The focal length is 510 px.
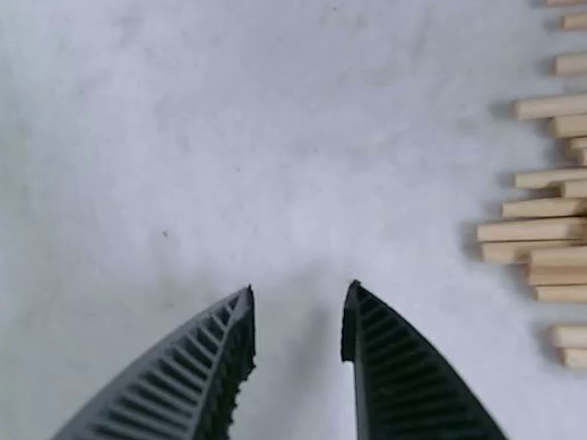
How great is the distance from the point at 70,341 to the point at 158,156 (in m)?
0.054

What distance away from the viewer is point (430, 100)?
13.1cm

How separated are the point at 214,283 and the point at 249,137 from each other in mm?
39

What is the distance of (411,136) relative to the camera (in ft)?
0.428

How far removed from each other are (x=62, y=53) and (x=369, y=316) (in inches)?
4.29

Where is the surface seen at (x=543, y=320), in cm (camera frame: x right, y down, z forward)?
(5.8, 2.3, 12.5)

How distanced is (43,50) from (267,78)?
65mm

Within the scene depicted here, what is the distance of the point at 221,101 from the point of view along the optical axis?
0.445 feet

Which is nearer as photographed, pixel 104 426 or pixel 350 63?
pixel 104 426

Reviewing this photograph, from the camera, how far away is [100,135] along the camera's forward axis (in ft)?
0.452

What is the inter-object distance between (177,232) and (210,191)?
0.014m

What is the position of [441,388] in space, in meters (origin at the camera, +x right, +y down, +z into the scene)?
(0.027, 0.030, 0.095)

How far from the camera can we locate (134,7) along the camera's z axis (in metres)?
0.140

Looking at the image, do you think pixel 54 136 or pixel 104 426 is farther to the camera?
pixel 54 136

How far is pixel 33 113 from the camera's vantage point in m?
0.140

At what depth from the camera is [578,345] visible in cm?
11.6

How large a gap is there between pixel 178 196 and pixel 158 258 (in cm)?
1.7

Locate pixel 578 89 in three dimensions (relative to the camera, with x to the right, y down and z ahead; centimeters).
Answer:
(6.9, -3.1, 12.7)

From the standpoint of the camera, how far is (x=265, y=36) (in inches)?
5.36

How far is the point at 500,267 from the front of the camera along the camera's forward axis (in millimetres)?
126
